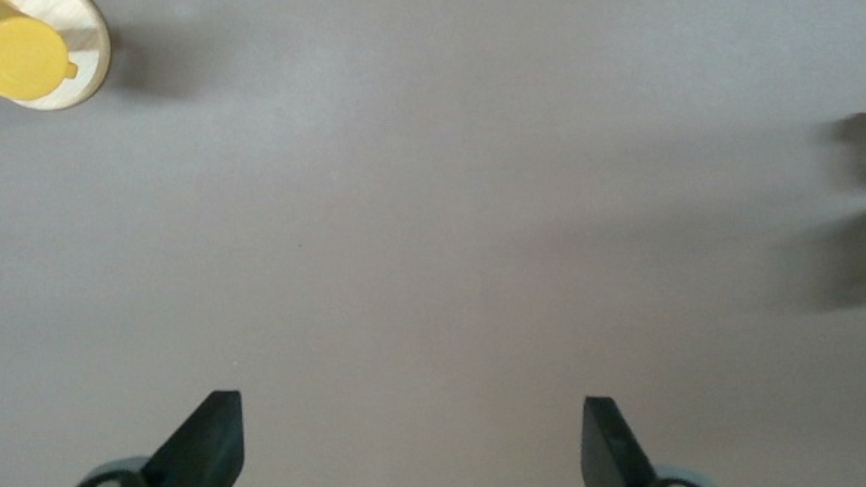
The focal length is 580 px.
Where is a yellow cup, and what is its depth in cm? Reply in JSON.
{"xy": [18, 57], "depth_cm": 44.4}
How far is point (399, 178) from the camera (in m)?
0.609
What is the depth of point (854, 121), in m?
0.598
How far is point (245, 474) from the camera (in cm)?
66.5
